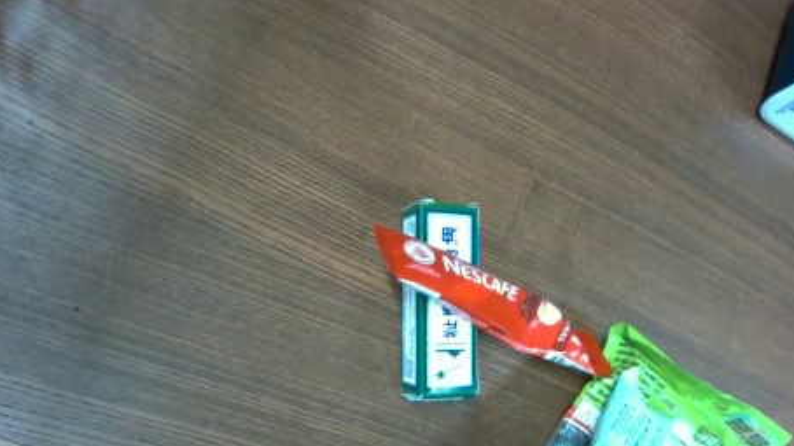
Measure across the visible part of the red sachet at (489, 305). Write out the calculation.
True size ≈ 2.5 cm
Edge pixels: (479, 326), (502, 281)
Size in pixels = √((502 − 479)² + (326 − 281)²) = 51 px
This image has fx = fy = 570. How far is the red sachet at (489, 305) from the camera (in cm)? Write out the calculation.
Depth = focal length × true size / size in pixels = 570 × 2.5 / 51 = 27.9 cm
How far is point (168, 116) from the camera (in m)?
0.263
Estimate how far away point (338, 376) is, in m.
0.285
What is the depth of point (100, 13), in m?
0.255
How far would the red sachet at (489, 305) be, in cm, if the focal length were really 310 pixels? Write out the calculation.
Depth = focal length × true size / size in pixels = 310 × 2.5 / 51 = 15.2 cm
